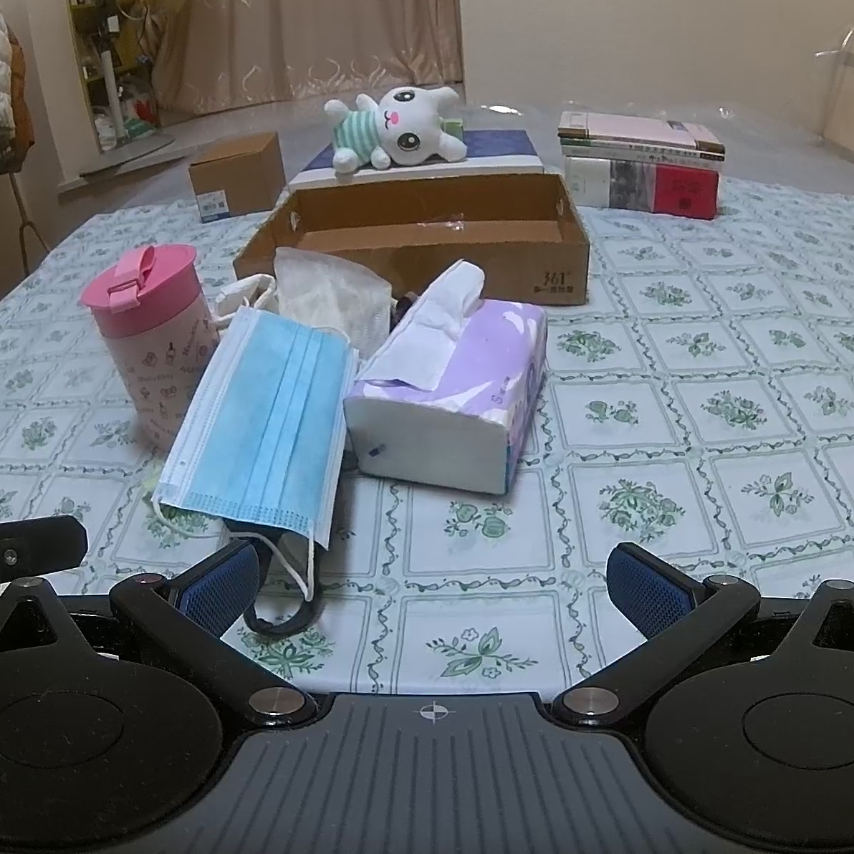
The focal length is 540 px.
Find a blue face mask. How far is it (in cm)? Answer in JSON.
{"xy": [269, 424], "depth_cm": 29.5}
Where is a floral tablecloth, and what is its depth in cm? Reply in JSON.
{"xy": [756, 424], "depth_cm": 34.9}
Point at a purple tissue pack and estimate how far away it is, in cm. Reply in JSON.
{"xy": [456, 389], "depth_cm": 29.5}
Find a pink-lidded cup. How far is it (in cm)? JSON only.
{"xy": [159, 338], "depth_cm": 32.7}
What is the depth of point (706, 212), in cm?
64.3
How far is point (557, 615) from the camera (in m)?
0.26
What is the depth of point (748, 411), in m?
0.36
